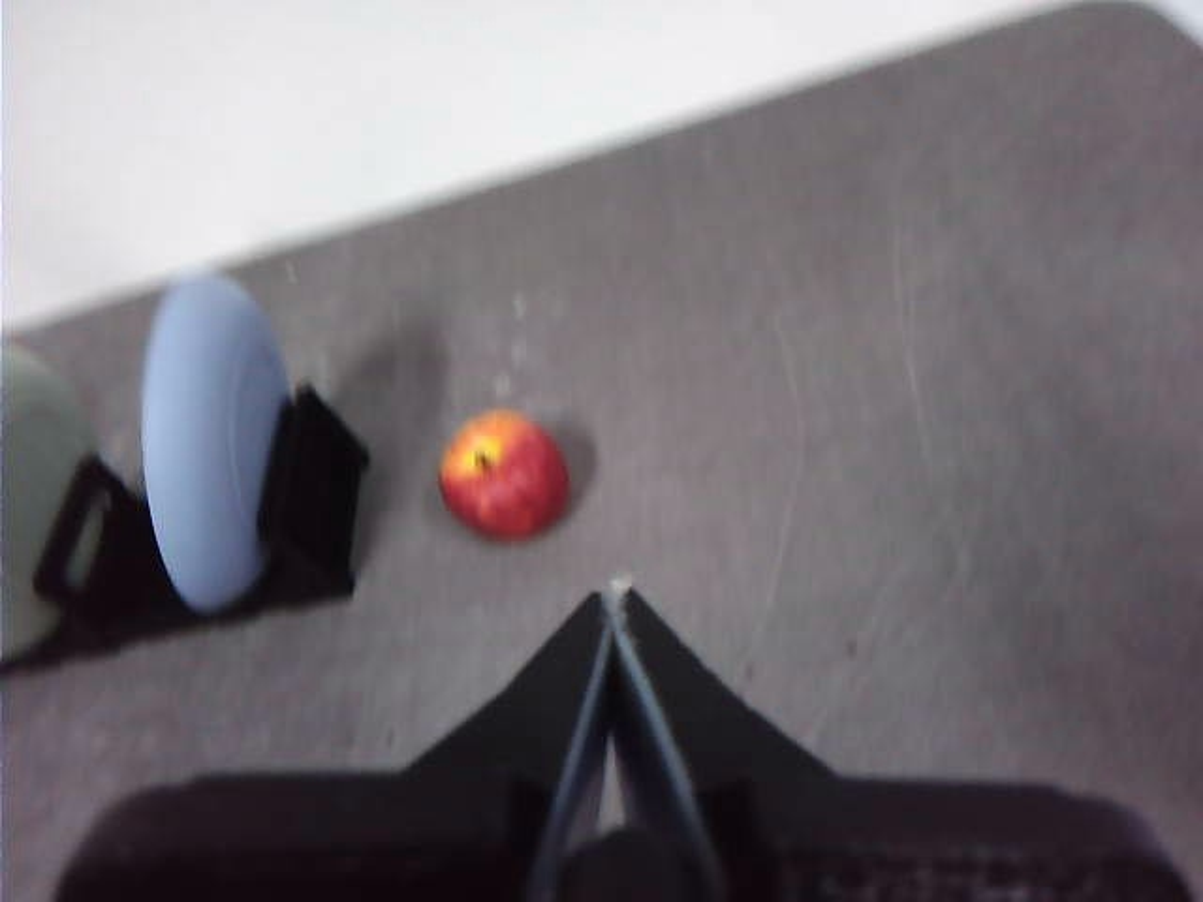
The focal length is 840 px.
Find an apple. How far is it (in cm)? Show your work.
Location: (502, 474)
Opposite edges: (458, 432), (550, 523)
Span in pixels = √((550 - 458)² + (523 - 432)²) = 129 px
Real span ≈ 7.7 cm
Distance = focal length · real span / span in pixels = 840 · 7.7 / 129 = 50.1 cm
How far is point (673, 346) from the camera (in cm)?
58.6
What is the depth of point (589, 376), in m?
0.591
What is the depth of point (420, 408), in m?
0.619
